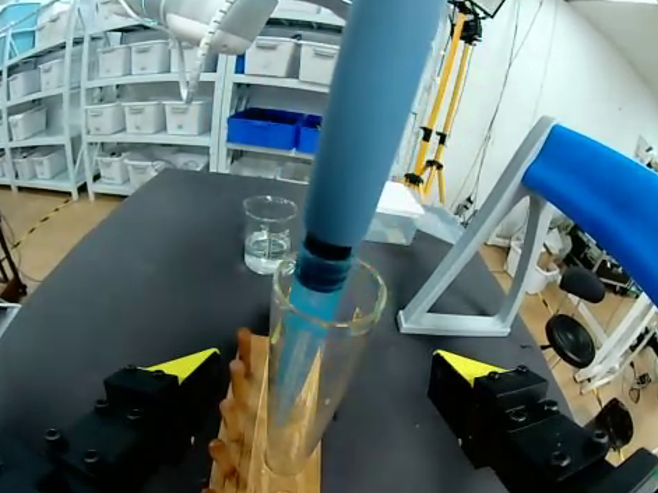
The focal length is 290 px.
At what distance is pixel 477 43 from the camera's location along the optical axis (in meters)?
1.705

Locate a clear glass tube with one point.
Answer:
(302, 387)

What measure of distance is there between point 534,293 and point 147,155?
3.078 m

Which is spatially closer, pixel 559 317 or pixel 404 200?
pixel 404 200

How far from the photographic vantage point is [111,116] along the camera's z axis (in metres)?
1.473

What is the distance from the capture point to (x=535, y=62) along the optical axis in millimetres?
1720

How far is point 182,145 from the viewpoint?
190.1 cm

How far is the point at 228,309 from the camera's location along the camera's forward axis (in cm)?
30.7

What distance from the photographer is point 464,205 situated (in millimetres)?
2397

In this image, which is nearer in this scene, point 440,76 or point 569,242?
point 440,76

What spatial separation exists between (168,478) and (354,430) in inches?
6.26

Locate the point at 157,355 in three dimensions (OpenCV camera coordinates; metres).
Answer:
(-0.165, 0.104, 0.234)

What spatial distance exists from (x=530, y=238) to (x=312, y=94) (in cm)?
209.2

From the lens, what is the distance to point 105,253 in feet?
1.083

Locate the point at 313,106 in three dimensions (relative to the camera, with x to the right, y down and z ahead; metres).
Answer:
(-0.115, -1.054, 2.049)

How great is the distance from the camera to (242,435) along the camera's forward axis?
18.1 cm

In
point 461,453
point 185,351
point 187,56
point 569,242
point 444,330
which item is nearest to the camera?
point 461,453

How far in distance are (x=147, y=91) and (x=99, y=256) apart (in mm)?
2228
